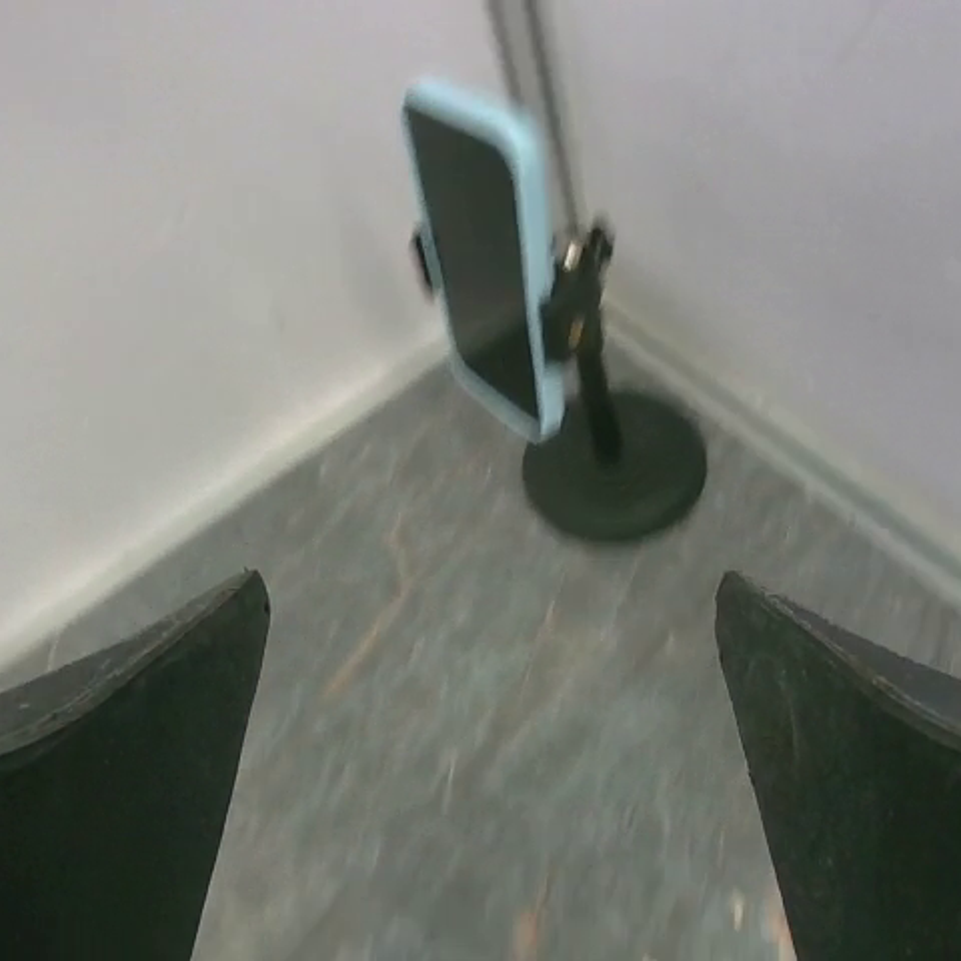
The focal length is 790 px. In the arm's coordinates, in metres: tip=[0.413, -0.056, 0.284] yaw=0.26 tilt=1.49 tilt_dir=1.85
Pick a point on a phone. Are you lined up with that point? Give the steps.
Phone: at (485, 239)
Spot straight below the gripper: (641, 858)
Offset right in the picture ≈ -0.018 m
Offset up in the picture ≈ 0.193 m
Picture right, in the arm's axes = (cos(yaw), sin(yaw)) = (cos(0.26), sin(0.26)) = (0.966, 0.257)
Picture up, in the arm's axes = (-sin(yaw), cos(yaw)) = (-0.257, 0.966)
Move = offset right * picture right + offset up * picture up = -0.018 * (0.966, 0.257) + 0.193 * (-0.257, 0.966) = (-0.067, 0.182) m
Target = tip + move = (0.413, -0.056) + (-0.067, 0.182) = (0.346, 0.126) m
Length of the move = sqrt((-0.067)^2 + 0.182^2) = 0.194 m
Lined up (within 0.02 m)? 0.194 >= 0.02, so no
